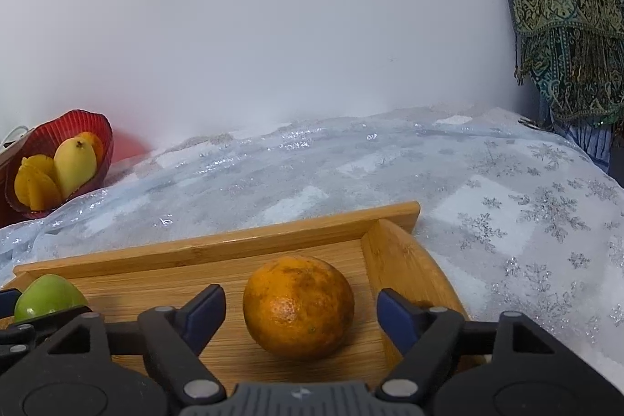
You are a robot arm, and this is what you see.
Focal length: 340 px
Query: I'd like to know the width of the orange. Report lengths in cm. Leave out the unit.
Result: 5.3
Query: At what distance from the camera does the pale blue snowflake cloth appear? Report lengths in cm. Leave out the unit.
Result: 24.9
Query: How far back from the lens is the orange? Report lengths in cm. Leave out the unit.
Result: 14.1
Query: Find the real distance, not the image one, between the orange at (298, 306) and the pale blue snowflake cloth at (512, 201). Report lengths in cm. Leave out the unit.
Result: 21.5
